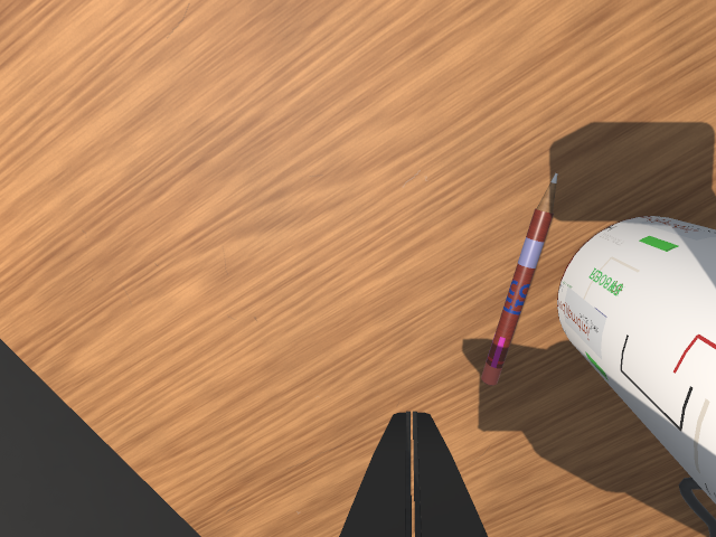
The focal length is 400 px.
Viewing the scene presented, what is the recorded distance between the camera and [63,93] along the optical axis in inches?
7.05

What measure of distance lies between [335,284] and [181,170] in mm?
83

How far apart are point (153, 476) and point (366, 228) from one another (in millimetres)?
185

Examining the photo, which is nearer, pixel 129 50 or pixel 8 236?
pixel 129 50

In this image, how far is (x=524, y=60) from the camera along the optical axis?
0.15 m

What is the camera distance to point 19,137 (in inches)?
7.33

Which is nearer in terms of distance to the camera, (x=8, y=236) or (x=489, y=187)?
(x=489, y=187)

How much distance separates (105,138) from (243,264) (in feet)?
0.25

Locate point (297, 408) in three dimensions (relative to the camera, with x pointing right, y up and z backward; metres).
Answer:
(-0.030, -0.074, -0.213)

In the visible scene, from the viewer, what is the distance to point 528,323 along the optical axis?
187mm

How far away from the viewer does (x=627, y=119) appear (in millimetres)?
156

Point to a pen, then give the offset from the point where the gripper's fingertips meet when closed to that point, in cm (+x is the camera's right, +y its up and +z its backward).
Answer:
(519, 285), offset (5.8, 3.7, -5.7)

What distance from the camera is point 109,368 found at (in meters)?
0.22

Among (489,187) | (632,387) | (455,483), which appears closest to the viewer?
(455,483)

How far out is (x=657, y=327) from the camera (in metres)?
0.11

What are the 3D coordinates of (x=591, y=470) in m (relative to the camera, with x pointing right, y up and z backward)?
(0.130, -0.112, -0.208)

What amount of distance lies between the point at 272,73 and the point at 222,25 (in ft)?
0.08

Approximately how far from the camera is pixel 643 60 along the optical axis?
0.491 ft
